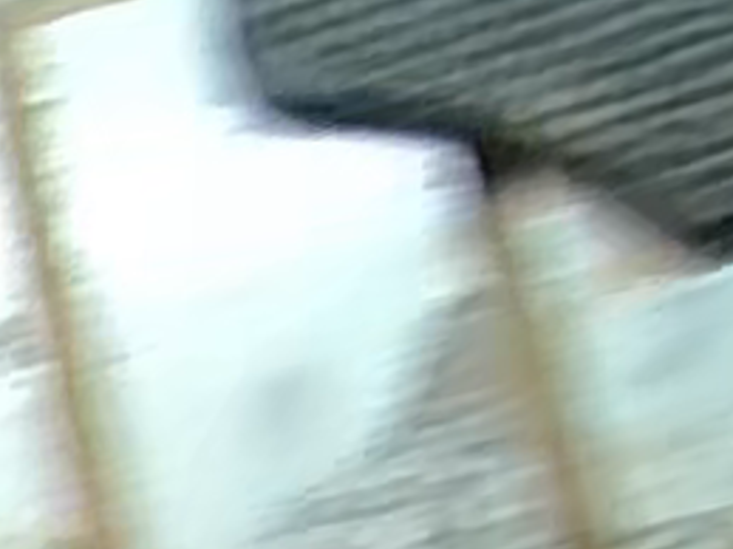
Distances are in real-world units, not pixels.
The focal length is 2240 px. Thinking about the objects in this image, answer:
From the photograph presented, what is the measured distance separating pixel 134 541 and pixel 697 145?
0.155 meters

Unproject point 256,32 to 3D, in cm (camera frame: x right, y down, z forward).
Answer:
(-2.6, -5.7, 52.3)

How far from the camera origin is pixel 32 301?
0.513 meters

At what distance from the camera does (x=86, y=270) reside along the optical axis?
0.514 m

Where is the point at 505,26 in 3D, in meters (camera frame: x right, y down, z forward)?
(0.032, -0.057, 0.516)

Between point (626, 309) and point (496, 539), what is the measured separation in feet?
0.201

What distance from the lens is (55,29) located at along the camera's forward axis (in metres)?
0.534

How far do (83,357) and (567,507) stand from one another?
0.373ft

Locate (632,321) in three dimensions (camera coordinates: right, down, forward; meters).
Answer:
(0.061, 0.011, 0.517)

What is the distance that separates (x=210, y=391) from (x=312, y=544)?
41 millimetres

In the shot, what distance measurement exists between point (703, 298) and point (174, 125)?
0.128 m

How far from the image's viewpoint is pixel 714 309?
0.516 metres

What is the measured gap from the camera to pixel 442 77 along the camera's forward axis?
20.33 inches

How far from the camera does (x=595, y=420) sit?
51.2cm

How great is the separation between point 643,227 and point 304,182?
7.9 cm

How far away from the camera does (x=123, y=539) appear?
0.499 meters

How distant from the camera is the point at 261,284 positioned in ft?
1.668

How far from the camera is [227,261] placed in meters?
0.510
